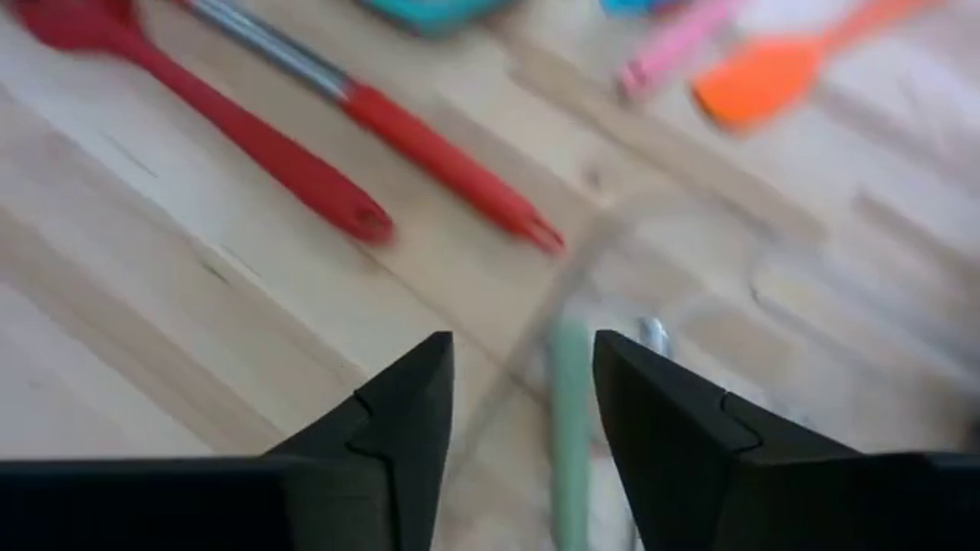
A gripper sweeps horizontally across the image from the right edge to the left edge. Which does it pass first, the slim pale green handle near 570,339 or the red slotted spoon near 94,25?
A. the red slotted spoon
B. the slim pale green handle
B. the slim pale green handle
If the right half of the photo were blacked out, could you still see the red slotted spoon near 94,25?
A. no
B. yes
B. yes
